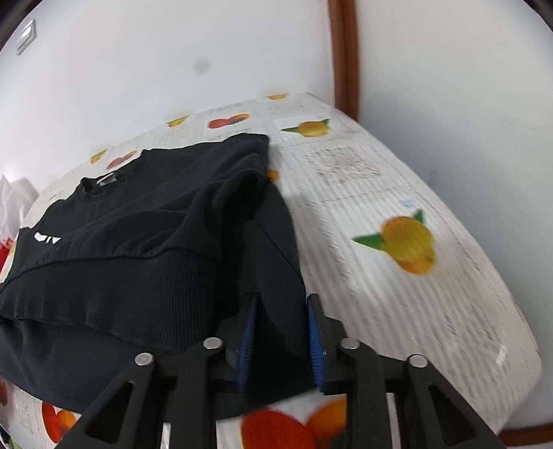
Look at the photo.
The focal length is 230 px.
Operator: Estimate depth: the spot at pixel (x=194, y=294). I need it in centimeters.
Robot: 12
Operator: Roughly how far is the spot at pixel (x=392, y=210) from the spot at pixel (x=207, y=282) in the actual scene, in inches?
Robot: 7
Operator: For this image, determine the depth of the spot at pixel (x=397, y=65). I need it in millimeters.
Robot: 309
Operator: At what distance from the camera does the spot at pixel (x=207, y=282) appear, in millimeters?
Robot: 123
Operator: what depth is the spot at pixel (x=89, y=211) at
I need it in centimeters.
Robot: 23
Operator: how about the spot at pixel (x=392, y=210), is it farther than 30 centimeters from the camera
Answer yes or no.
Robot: No.
